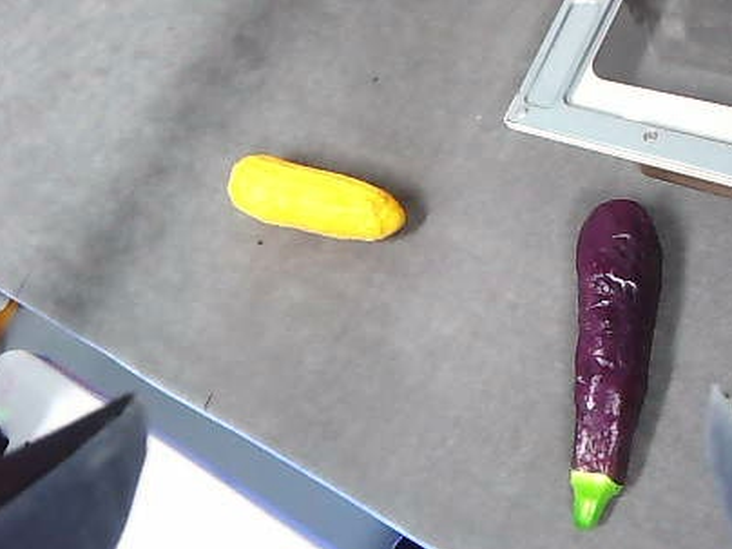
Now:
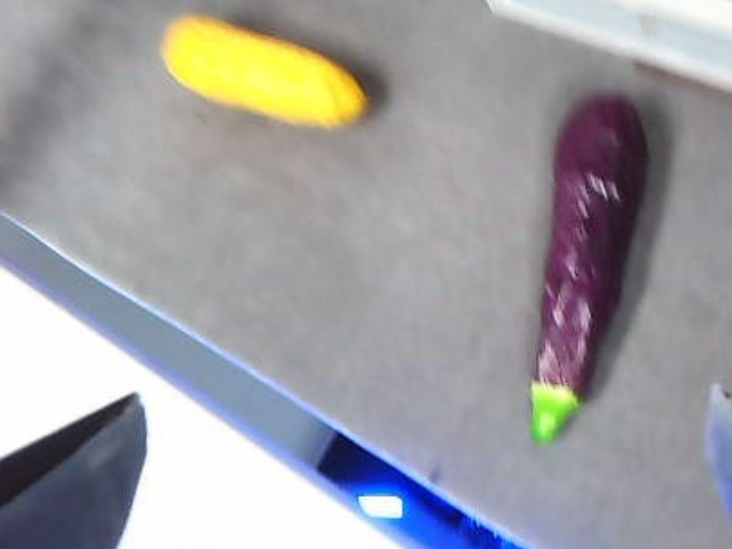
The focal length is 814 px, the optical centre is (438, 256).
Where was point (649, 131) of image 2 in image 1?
[662, 230]
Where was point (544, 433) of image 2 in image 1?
[586, 521]
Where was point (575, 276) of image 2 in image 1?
[604, 366]
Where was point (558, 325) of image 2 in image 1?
[592, 413]
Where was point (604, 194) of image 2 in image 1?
[624, 289]
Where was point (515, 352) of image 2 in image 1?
[554, 442]
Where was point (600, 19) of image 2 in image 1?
[608, 136]
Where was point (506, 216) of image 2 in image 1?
[537, 315]
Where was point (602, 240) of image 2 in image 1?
[626, 331]
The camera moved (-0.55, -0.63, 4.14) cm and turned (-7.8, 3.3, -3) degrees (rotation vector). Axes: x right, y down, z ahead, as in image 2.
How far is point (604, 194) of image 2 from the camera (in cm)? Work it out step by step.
In image 1: (624, 289)
Lens distortion: small
Without the rotation = (624, 289) rotated by (7.8, -3.3, 3) degrees = (577, 187)
Shift in x = 577 − 604 = -27 px
Pixels from centre = 577 − 438 = 139 px
Depth = (focal length × move right − pixels from centre × move ahead) ÷ shift = (814 × (-0.55) − 139 × 4.14) ÷ (-27) = (-447.7 − 575.46) ÷ (-27) = -1023.16 ÷ (-27) = 37.9 cm
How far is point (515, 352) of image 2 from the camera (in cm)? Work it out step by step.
In image 1: (554, 442)
Lens distortion: small
Without the rotation = (554, 442) rotated by (7.8, -3.3, 3) degrees = (498, 332)
Shift in y = 332 − 352 = -20 px
Pixels from centre = 332 − 256 = 76 px
Depth = (focal length × move down − pixels from centre × move ahead) ÷ shift = (814 × (-0.63) − 76 × 4.14) ÷ (-20) = (-512.82 − 314.64) ÷ (-20) = -827.46 ÷ (-20) = 41.4 cm
